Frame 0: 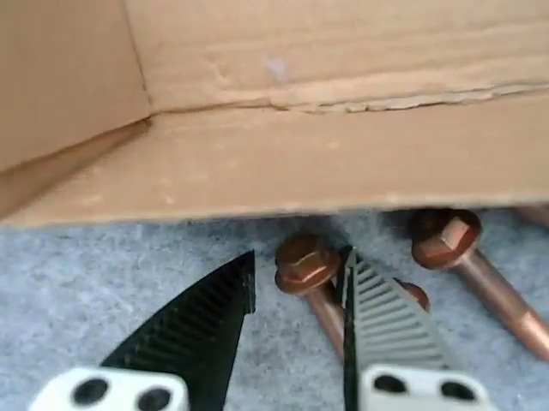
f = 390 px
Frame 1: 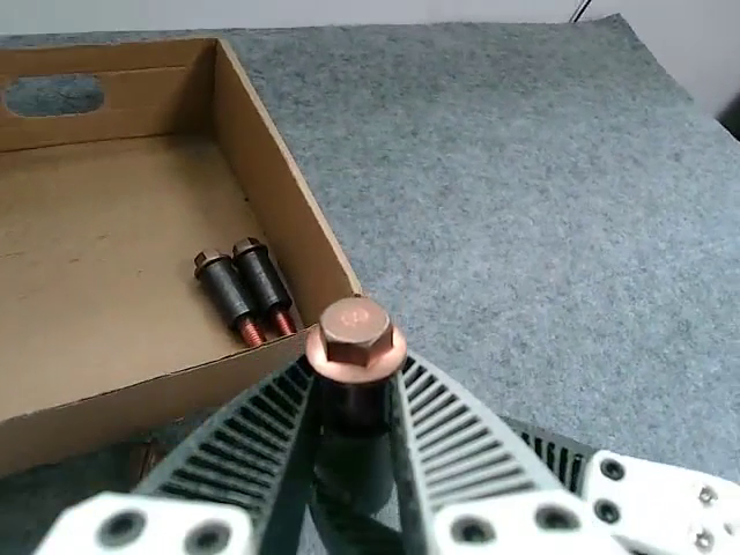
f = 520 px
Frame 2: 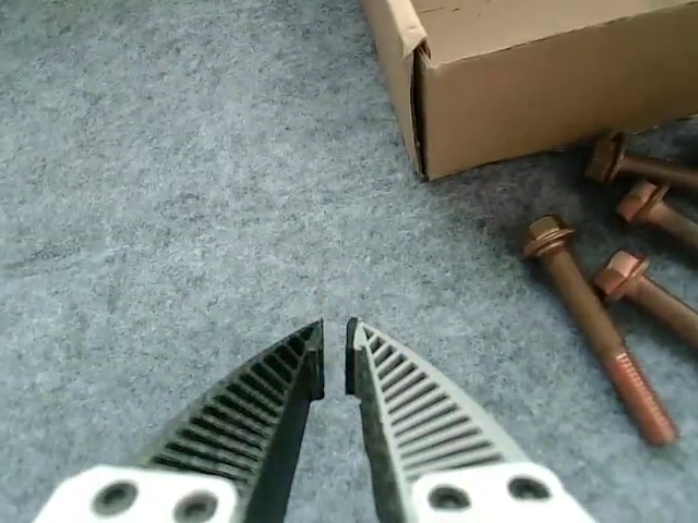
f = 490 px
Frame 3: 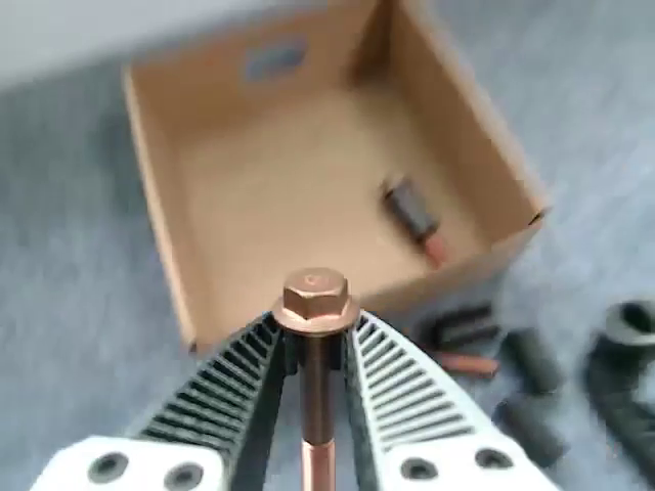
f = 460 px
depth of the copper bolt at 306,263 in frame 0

4.1 inches

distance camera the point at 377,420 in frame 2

3.7 inches

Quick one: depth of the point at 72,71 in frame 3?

15.3 inches

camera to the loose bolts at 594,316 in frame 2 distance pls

5.8 inches

